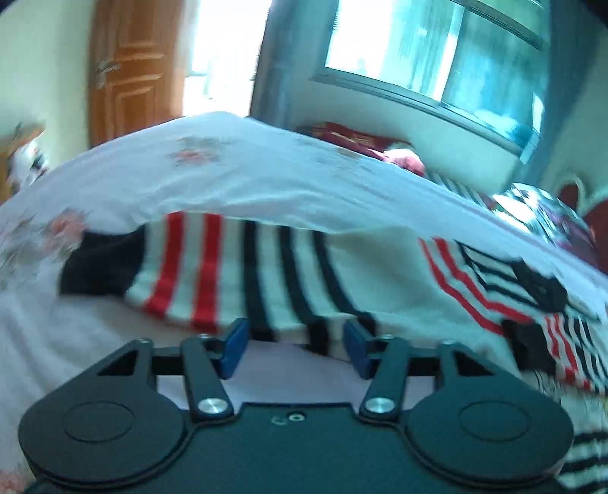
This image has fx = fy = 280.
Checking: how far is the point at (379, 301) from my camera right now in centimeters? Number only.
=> 25
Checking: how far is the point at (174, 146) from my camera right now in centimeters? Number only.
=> 41
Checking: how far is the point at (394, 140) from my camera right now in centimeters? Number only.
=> 161
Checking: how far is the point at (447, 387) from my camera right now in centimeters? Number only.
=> 6
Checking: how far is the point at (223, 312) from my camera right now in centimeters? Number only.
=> 20
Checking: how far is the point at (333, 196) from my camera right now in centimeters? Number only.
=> 39
